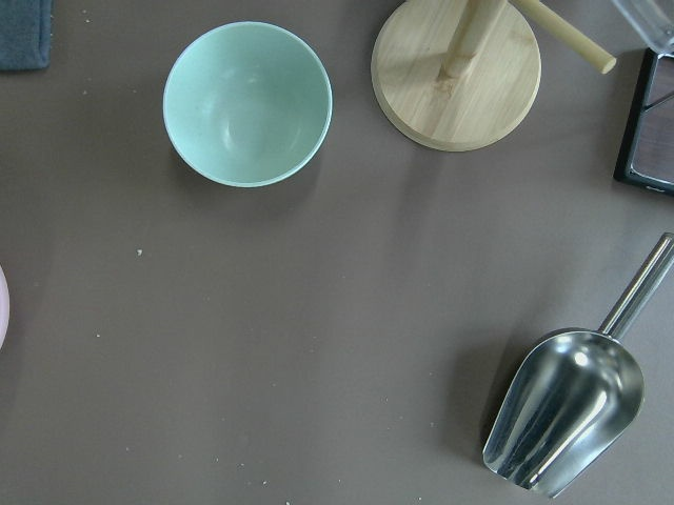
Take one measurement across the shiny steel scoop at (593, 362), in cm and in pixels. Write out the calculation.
Physical span ≈ 8.6 cm
Edge pixels: (558, 330), (641, 405)
Span in the image = √((641 − 558)² + (405 − 330)²) = 112 px
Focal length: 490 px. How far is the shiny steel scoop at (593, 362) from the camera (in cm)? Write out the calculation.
Distance = focal length × physical span / span in the image = 490 × 8.6 / 112 = 37.6 cm
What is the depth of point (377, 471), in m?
0.418
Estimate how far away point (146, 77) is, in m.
0.446
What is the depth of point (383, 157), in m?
0.436
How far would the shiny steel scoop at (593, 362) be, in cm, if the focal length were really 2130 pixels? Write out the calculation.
Distance = focal length × physical span / span in the image = 2130 × 8.6 / 112 = 163.6 cm
